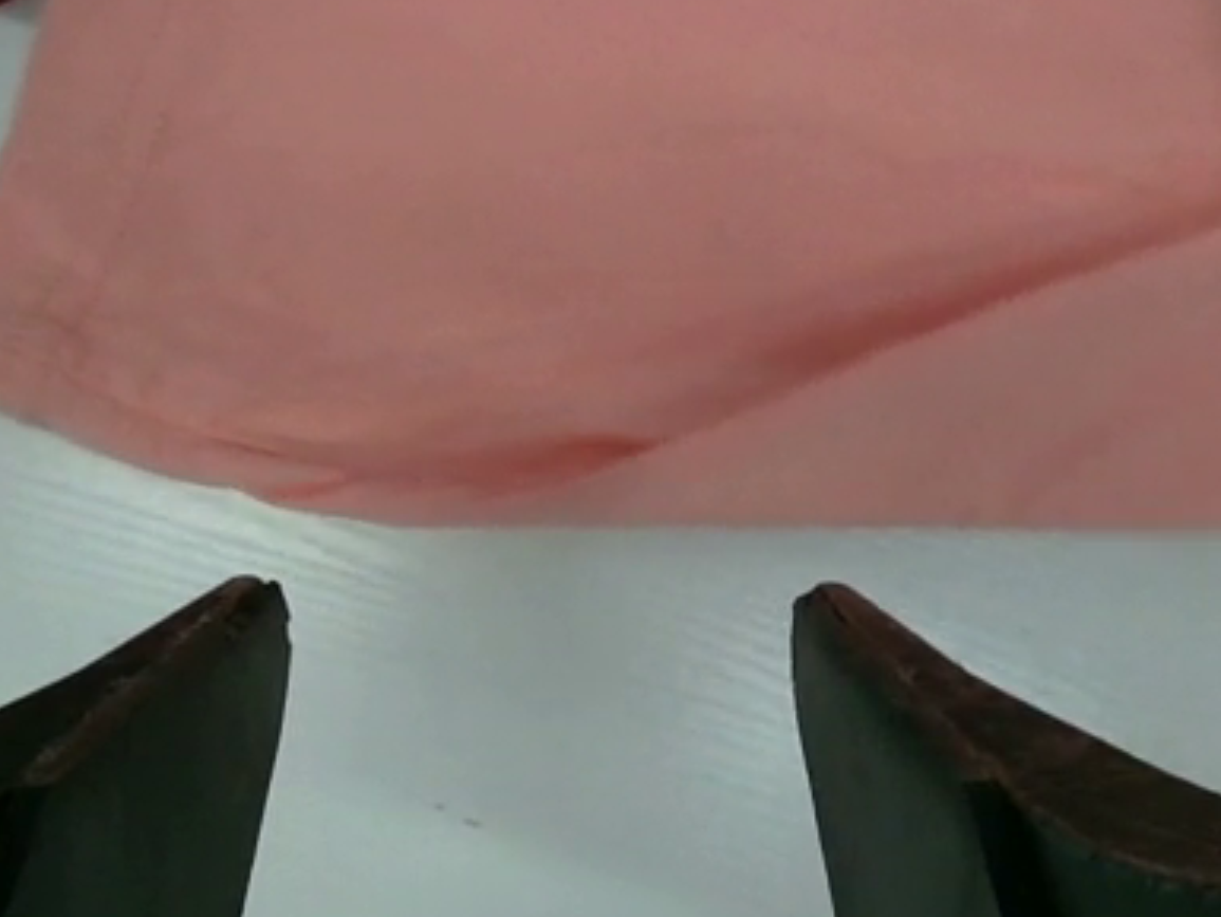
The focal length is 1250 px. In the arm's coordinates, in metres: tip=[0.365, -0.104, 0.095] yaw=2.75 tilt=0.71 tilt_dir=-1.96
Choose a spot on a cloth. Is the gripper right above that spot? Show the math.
Cloth: at (626, 109)
Going straight down, the gripper lands at: (552, 488)
Offset right in the image ≈ 0.013 m
Offset up in the image ≈ 0.066 m
Image right, in the arm's axes = (cos(yaw), sin(yaw)) = (cos(2.75), sin(2.75)) = (-0.924, 0.382)
Image up, in the arm's axes = (-sin(yaw), cos(yaw)) = (-0.382, -0.924)
Move = offset right × image right + offset up × image up = 0.013 × (-0.924, 0.382) + 0.066 × (-0.382, -0.924) = (-0.037, -0.056) m
New position = tip + move = (0.365, -0.104) + (-0.037, -0.056) = (0.328, -0.160) m
Length of the move = √((-0.037)² + (-0.056)²) = 0.067 m
Lined up (within 0.02 m)? 0.067 ≥ 0.02, so no
